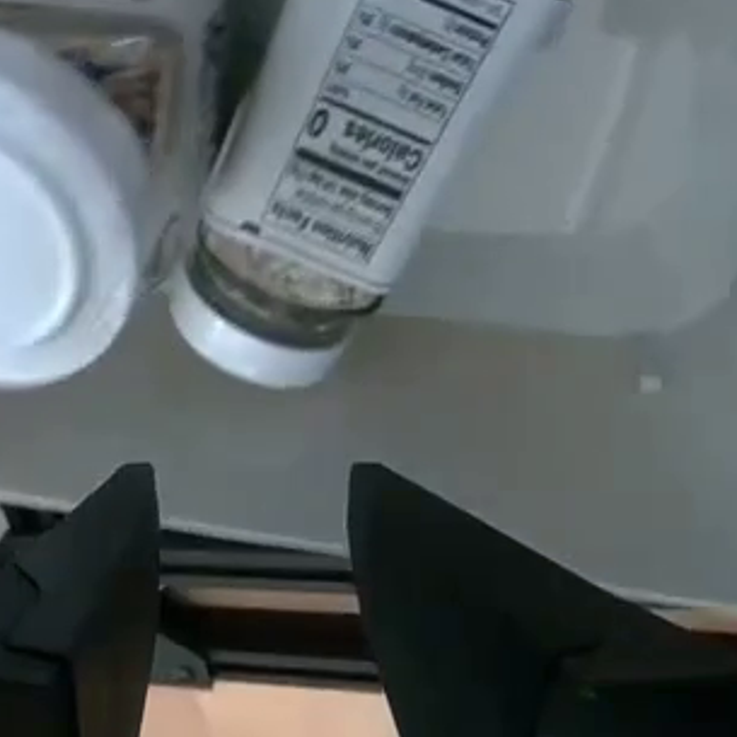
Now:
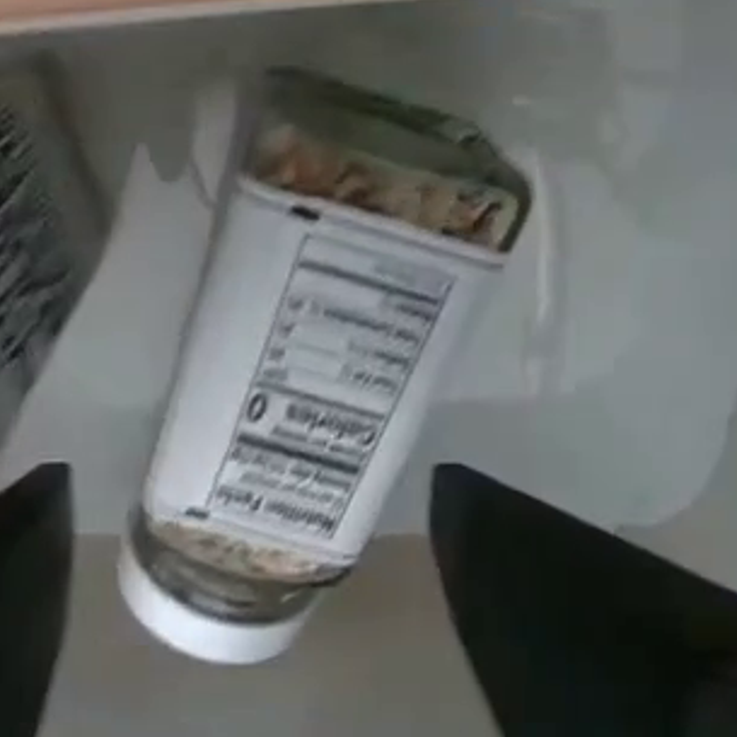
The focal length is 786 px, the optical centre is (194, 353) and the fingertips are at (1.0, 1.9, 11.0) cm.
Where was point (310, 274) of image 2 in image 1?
out of view
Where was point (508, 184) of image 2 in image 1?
out of view
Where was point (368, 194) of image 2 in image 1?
out of view
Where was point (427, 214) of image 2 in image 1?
out of view
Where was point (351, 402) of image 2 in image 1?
[403, 124]
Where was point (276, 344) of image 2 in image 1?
[343, 59]
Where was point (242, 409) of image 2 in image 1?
[305, 124]
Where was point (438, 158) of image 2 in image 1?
out of view
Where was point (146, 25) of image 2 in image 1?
out of view
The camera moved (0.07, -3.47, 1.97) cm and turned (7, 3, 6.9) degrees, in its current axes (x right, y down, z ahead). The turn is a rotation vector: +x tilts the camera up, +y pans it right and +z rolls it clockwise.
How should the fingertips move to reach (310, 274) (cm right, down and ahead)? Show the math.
In image 1: out of view, so can't triangulate
Depth ≈ 11.5 cm
Right of the camera = (x - centre x) × depth / focal length = (310 - 194) × 11.5 / 786 = 1.7 cm
Down from the camera = (y - centre y) × depth / focal length = (274 - 353) × 11.5 / 786 = -1.2 cm
From the fingertips = (right, down, depth) - fingertips = (1.7, -1.2, 11.5) - (1.0, 1.9, 11.0) = (0.7, -3.1, 0.5) cm
If I closed now, would that point be between the fingertips? no
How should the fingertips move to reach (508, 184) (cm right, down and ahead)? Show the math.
In image 1: out of view, so can't triangulate
Depth ≈ 11.1 cm
Right of the camera = (x - centre x) × depth / focal length = (508 - 194) × 11.1 / 786 = 4.4 cm
Down from the camera = (y - centre y) × depth / focal length = (184 - 353) × 11.1 / 786 = -2.4 cm
From the fingertips = (right, down, depth) - fingertips = (4.4, -2.4, 11.1) - (1.0, 1.9, 11.0) = (3.4, -4.3, 0.1) cm
If I closed now, would that point be between the fingertips? no
